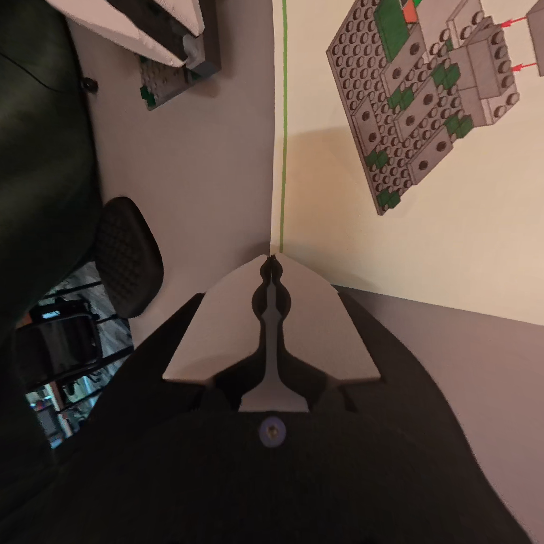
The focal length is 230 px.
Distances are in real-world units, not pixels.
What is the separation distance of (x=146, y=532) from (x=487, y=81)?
6.13 inches

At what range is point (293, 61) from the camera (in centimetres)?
12.0

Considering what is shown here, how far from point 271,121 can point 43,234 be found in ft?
0.960

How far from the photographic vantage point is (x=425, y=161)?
0.099 m

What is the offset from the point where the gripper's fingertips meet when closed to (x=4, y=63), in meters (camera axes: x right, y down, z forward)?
(-0.256, -0.190, 0.074)

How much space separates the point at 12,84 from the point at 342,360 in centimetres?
37.5

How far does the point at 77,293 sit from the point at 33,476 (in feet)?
11.442

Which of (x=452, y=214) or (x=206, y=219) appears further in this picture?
(x=206, y=219)

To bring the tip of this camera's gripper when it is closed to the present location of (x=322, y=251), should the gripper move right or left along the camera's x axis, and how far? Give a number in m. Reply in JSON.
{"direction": "right", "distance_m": 0.030}

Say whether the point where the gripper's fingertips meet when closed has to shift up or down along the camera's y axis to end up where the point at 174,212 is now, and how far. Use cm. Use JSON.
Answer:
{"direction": "up", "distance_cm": 5.0}

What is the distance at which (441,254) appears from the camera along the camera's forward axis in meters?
0.104

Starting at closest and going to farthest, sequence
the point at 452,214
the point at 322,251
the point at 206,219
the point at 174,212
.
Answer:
the point at 452,214, the point at 322,251, the point at 206,219, the point at 174,212

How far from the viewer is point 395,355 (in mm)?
71

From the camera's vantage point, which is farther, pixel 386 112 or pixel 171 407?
pixel 386 112

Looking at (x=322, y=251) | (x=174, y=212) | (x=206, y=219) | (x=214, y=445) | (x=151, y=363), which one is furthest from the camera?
(x=174, y=212)

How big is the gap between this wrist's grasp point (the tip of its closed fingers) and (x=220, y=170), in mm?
85

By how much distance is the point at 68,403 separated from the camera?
195.0 centimetres

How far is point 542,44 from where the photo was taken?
0.074 metres

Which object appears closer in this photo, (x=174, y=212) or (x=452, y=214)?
(x=452, y=214)

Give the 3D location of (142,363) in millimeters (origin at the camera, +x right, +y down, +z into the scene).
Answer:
(-39, 27, 68)

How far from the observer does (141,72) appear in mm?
196

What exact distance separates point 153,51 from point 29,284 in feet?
0.978

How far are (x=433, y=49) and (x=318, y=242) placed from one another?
9.2 centimetres

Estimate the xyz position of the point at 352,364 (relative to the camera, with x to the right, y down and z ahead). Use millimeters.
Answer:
(24, 28, 68)

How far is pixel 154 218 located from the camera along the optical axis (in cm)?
24.9

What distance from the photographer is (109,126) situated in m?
0.259

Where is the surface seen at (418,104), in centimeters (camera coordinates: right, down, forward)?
(6.2, -7.0, 9.6)
